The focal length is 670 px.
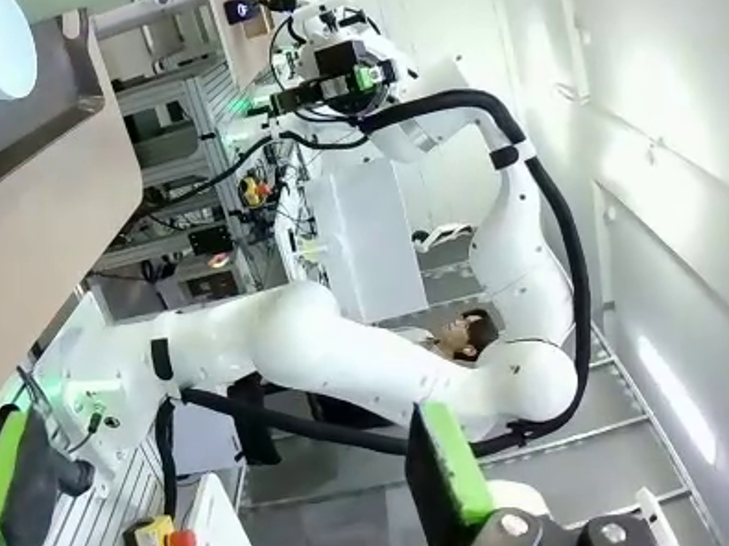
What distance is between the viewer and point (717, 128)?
2450mm

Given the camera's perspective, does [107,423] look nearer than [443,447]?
No

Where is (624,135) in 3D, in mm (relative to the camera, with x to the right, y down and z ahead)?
(1390, -699, 3323)

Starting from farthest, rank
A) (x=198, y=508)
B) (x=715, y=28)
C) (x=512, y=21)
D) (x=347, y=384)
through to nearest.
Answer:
(x=512, y=21) > (x=715, y=28) > (x=198, y=508) > (x=347, y=384)

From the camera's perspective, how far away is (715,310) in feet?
9.040

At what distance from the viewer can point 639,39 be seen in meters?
2.885

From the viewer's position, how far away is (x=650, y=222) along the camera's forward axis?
3.223 m

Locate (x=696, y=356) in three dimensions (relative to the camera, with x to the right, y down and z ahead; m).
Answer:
(1.614, 0.421, 2.971)

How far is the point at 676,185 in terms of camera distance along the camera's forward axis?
2.894 metres

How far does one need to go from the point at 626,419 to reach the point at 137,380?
3.257 m

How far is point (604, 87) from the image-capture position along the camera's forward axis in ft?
11.218

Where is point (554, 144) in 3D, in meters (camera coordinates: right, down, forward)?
(1.307, -0.849, 4.390)

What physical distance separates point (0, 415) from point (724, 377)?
9.603ft

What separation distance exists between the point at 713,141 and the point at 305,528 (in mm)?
2815

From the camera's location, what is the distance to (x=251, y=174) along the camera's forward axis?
245.7 centimetres

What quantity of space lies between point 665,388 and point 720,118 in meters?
1.517

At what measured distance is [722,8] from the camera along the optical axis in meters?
2.170

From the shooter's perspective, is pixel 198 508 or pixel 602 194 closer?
pixel 198 508

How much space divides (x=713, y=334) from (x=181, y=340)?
267.3 cm

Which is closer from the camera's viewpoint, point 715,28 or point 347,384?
point 347,384

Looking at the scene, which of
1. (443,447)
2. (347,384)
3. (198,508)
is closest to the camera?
(443,447)

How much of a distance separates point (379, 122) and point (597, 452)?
3.078 m

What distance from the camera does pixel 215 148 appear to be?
2.309 meters
